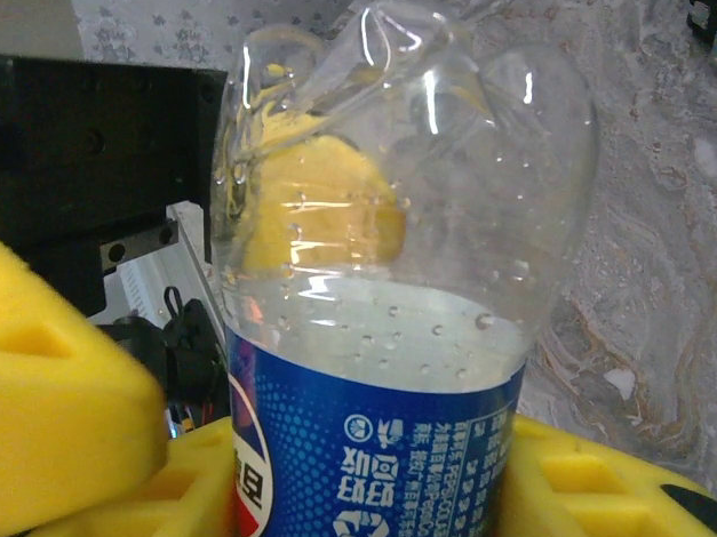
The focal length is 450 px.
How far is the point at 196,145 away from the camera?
0.147 metres

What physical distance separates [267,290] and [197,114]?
3.73 inches

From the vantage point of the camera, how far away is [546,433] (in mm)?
79

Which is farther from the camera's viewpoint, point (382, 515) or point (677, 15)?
point (677, 15)

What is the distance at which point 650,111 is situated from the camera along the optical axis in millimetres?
357

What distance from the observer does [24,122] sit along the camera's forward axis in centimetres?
10.1

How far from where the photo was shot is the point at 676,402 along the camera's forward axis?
30.3 centimetres

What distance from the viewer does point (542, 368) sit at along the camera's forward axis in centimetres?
35.1

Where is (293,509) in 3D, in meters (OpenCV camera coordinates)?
(-0.009, 0.034, 0.063)

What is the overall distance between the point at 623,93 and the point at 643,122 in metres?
0.033

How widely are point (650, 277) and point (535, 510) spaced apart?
1.081ft

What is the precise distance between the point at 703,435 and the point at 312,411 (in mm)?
342

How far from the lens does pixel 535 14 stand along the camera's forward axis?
43.0cm

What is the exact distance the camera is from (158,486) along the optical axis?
0.069 metres

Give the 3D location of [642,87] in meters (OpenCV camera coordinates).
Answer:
(0.235, -0.150, 0.364)

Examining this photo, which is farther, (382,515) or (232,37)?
(232,37)

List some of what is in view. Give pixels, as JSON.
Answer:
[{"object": "clear bottle", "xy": [395, 280]}]
